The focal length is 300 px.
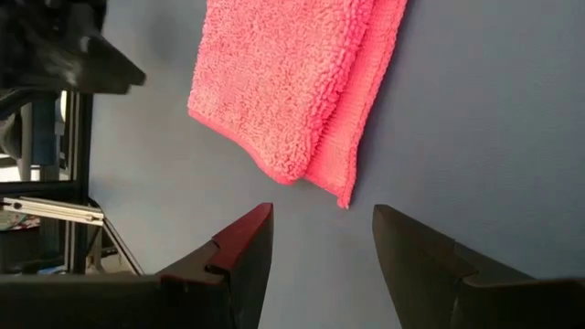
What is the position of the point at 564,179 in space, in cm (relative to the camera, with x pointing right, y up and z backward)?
(7.3, -0.4, -7.9)

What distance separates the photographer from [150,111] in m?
0.300

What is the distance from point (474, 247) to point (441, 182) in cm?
2.2

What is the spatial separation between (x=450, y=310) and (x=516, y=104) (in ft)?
0.208

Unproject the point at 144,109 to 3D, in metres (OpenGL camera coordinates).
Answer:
(-0.156, 0.060, -0.312)

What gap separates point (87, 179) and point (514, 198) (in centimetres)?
58.8

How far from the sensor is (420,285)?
7.2 cm

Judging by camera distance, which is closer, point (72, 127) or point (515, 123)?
point (515, 123)

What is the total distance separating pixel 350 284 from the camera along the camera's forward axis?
12.8 cm

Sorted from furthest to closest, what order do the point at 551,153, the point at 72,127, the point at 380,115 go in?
the point at 72,127
the point at 380,115
the point at 551,153

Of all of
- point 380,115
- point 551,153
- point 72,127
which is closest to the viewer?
point 551,153

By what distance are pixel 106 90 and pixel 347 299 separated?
0.816 ft

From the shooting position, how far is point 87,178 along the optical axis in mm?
503

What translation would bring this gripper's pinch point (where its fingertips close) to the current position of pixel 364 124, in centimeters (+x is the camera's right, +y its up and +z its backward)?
(2.0, 3.6, -1.7)

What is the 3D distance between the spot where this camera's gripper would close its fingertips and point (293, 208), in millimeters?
46

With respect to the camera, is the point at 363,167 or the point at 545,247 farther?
the point at 363,167

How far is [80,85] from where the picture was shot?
0.238m

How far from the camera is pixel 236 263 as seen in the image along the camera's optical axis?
0.210 ft

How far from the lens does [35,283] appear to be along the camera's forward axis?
0.035m

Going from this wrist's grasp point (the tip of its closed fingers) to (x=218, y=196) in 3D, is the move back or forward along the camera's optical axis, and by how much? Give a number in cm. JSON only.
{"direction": "forward", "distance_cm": 9.5}

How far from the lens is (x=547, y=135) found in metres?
0.081

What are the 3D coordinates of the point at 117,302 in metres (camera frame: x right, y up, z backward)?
(-0.021, -0.016, -0.035)

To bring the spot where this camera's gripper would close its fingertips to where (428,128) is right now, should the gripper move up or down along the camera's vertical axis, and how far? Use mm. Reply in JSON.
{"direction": "up", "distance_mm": 32}

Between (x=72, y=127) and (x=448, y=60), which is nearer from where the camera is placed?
(x=448, y=60)

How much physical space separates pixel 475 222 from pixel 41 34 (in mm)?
300

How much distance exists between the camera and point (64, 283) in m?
0.035
